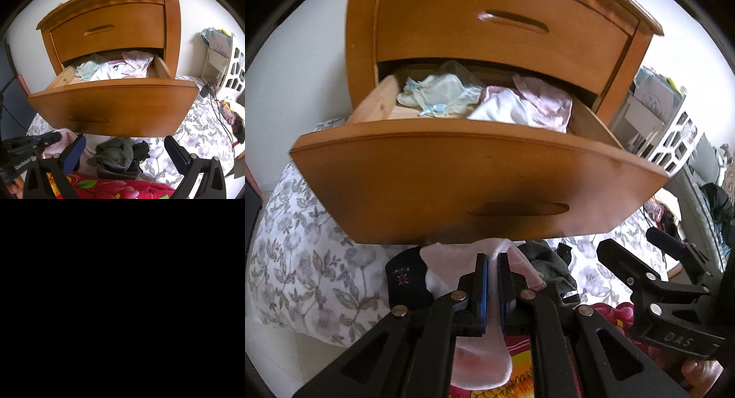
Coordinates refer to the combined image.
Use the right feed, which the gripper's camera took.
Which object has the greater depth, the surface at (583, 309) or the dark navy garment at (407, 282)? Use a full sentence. Of the two, the surface at (583, 309) and the dark navy garment at (407, 282), the farther is the dark navy garment at (407, 282).
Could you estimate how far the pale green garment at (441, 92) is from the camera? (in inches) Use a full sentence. The pale green garment at (441, 92) has a depth from the camera of 9.7 inches.
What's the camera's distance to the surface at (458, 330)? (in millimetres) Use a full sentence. The range from the camera to the surface at (458, 330) is 61 millimetres.
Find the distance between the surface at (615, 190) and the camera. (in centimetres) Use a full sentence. Relative to the camera, the surface at (615, 190) sits at a depth of 16.2 centimetres.
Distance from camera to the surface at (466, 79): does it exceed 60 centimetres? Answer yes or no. No.
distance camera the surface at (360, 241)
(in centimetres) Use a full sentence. The surface at (360, 241) appears at a camera distance of 18.0 centimetres.
